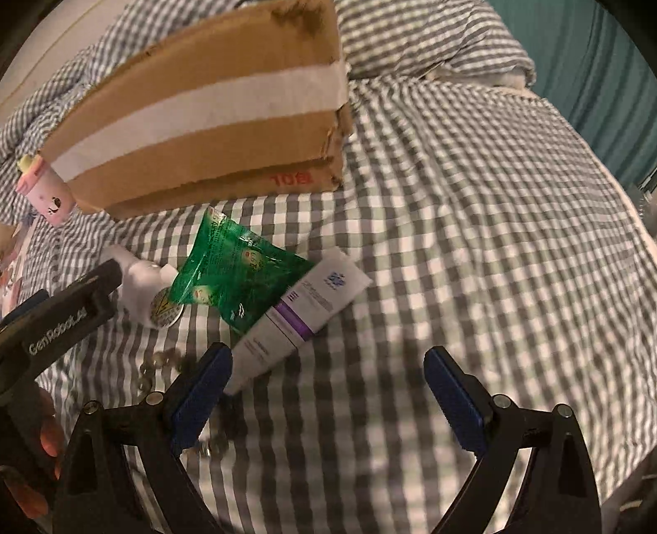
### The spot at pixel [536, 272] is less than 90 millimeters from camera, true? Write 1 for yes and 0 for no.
0

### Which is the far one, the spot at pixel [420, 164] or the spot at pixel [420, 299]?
the spot at pixel [420, 164]

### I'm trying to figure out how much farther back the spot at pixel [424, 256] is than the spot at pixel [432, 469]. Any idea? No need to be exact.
65 millimeters

